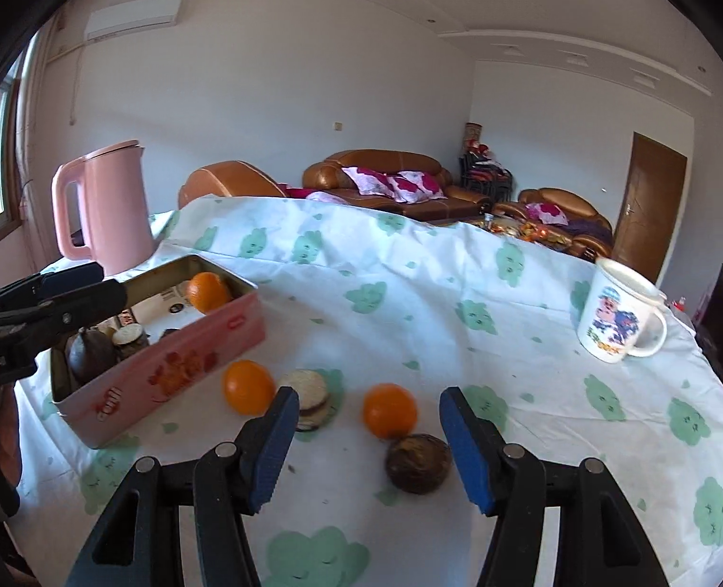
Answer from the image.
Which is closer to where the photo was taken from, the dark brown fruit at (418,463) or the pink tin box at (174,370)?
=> the dark brown fruit
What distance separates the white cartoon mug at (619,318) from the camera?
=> 8.5 inches
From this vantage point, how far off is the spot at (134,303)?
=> 10.1 inches
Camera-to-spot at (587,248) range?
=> 93.9 inches
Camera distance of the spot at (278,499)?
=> 5.0 inches
